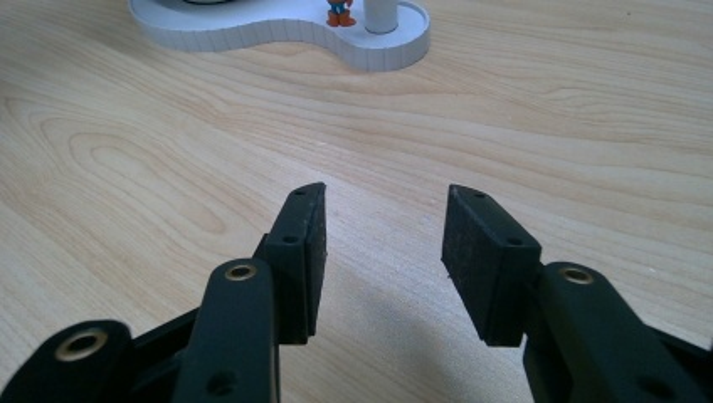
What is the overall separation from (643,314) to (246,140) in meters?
0.183

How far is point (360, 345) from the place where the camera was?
12.5 centimetres

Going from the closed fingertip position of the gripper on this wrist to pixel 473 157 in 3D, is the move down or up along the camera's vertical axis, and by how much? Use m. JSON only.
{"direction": "up", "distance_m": 0.027}

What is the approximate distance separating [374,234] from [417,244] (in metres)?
0.018

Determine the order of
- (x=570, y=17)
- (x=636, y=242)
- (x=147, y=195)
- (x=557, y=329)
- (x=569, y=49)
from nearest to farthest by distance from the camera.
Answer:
1. (x=557, y=329)
2. (x=636, y=242)
3. (x=147, y=195)
4. (x=569, y=49)
5. (x=570, y=17)

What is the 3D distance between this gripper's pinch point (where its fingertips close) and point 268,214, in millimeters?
68

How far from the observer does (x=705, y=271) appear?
0.425ft

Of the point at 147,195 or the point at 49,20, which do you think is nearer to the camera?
the point at 147,195

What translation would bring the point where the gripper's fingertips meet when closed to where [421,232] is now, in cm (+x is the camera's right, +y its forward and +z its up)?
(1.8, 3.7, -0.6)

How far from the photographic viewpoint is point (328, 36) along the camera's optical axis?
228mm

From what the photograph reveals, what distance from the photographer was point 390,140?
0.182 m

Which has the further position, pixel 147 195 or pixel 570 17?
pixel 570 17

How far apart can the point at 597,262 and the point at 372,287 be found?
0.277ft

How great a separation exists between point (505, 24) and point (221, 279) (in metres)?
0.247

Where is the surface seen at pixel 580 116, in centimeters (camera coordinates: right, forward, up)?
(11.2, 18.1, 4.2)

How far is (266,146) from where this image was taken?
7.36 inches

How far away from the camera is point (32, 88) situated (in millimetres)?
241

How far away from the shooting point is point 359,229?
15.3 cm

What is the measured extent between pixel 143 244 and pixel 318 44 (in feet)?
0.530

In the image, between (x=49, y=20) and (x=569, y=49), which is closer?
(x=569, y=49)

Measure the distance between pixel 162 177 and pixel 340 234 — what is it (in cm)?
9.7

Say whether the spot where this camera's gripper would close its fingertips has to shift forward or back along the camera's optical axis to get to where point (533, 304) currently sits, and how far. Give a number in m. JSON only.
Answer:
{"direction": "back", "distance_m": 0.041}

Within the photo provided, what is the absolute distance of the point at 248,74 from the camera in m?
0.228

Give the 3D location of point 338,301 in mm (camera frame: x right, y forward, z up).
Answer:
(-6, 135, -37)

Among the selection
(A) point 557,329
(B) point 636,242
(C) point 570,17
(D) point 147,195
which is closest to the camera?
(A) point 557,329

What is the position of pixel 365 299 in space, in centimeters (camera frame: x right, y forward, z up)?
(0.4, 13.4, -3.6)

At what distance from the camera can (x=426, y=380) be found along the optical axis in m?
0.116
